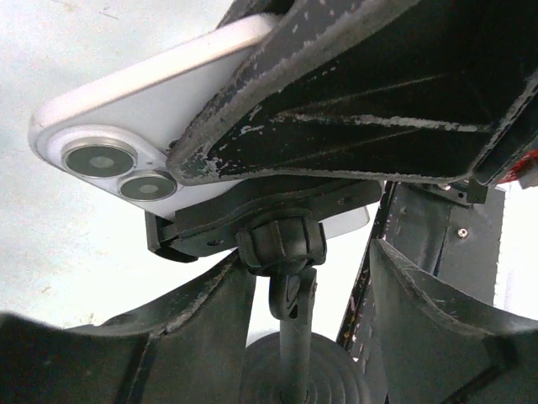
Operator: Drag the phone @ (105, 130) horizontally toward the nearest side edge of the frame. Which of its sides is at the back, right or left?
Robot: right
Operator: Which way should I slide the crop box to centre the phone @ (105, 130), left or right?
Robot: left
